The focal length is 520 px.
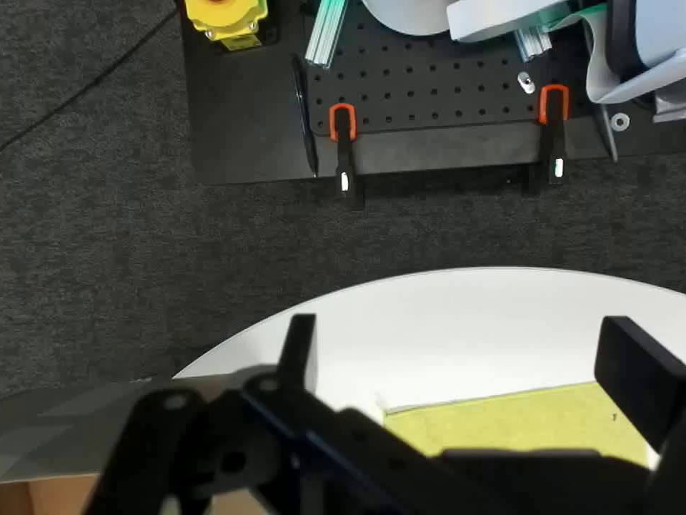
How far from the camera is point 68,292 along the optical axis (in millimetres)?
1545

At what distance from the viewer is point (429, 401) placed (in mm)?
656

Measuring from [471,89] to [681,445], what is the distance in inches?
21.81

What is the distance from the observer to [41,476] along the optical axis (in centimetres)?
43.1

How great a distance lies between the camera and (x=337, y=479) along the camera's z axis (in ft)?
0.29

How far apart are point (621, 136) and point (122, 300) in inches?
53.78

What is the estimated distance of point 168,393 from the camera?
10.9cm

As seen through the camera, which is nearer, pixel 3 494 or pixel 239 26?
pixel 239 26

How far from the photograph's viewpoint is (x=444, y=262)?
1.44 metres

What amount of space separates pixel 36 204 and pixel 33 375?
1.664 ft

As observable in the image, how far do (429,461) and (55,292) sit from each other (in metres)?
1.70

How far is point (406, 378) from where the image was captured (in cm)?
65.7

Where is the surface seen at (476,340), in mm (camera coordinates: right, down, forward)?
(164, 102, 640)

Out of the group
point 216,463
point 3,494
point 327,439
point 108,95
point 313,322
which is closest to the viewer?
point 327,439

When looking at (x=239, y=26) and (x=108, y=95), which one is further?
(x=108, y=95)

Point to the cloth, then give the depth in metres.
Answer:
[528, 422], 0.639 metres

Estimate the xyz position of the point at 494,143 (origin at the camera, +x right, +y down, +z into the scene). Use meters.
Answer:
(0.172, -0.130, 0.593)

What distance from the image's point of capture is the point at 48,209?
1.52 m
